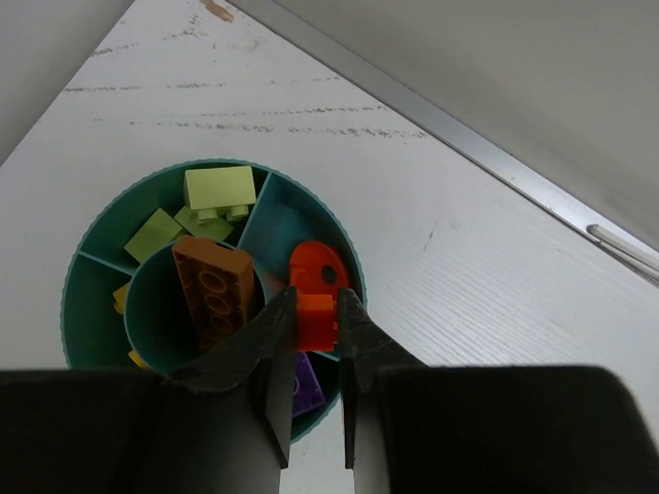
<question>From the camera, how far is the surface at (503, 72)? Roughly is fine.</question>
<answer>29 centimetres</answer>
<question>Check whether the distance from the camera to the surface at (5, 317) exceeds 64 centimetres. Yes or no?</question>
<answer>No</answer>
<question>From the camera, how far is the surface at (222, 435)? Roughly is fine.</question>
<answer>5 centimetres</answer>
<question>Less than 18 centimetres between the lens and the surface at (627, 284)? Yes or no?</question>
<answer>No</answer>
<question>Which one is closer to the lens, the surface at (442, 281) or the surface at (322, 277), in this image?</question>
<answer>The surface at (322, 277)</answer>
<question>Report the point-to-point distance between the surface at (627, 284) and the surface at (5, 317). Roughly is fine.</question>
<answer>45 centimetres</answer>
